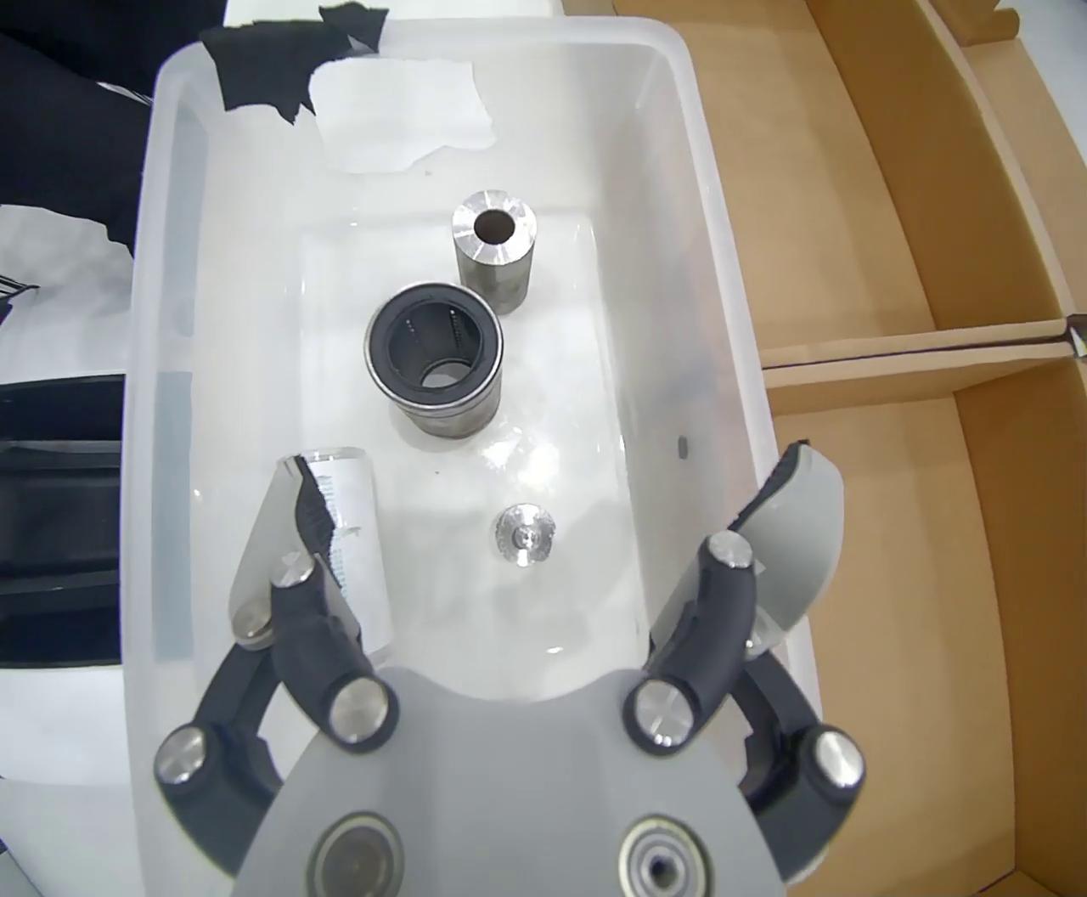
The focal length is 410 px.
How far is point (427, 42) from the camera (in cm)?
14.4
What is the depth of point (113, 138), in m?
0.359
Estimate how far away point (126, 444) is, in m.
0.113
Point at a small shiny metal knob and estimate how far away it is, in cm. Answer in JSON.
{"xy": [524, 533], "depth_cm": 20.8}
